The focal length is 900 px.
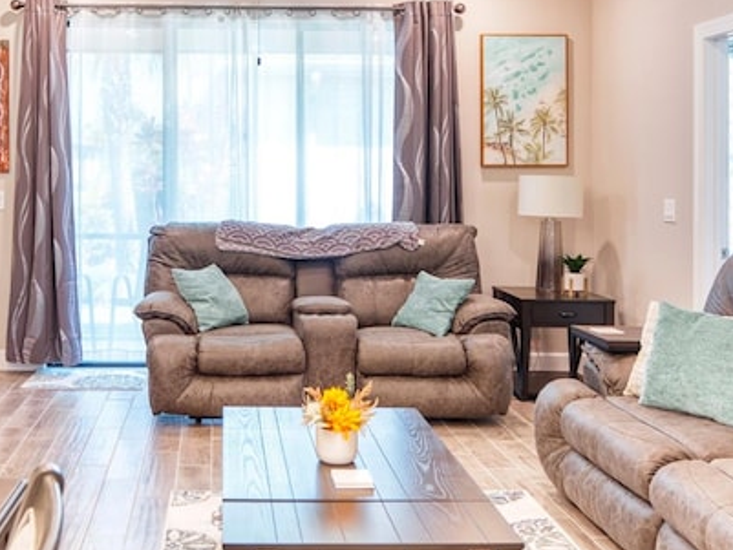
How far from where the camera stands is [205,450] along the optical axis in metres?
4.32

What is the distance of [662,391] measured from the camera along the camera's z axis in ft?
11.0

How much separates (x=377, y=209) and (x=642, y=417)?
9.98ft

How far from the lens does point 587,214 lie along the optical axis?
626 cm

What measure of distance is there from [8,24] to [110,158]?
1108 mm

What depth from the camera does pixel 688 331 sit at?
3.41 meters

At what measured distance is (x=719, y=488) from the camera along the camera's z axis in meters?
2.56

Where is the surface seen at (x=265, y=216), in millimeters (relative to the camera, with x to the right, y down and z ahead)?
(-680, -396, 6028)

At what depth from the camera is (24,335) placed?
5804 millimetres

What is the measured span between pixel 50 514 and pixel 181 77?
16.7 feet

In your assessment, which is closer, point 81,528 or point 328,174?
point 81,528

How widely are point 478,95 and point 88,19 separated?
8.73 feet

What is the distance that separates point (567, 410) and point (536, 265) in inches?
110

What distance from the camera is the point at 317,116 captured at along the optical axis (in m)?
5.99

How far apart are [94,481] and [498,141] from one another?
3.55 metres

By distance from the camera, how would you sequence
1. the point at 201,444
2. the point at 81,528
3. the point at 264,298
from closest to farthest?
the point at 81,528 → the point at 201,444 → the point at 264,298

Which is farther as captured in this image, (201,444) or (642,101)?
(642,101)

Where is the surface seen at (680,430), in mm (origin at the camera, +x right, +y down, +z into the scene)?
(1062, 523, 3089)

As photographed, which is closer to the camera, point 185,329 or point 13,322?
point 185,329

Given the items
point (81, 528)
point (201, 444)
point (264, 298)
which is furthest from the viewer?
point (264, 298)

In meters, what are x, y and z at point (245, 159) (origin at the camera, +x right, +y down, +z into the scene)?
(-0.81, -0.77, 5.97)

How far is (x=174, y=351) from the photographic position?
462 centimetres

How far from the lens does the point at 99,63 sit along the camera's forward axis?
5865 millimetres
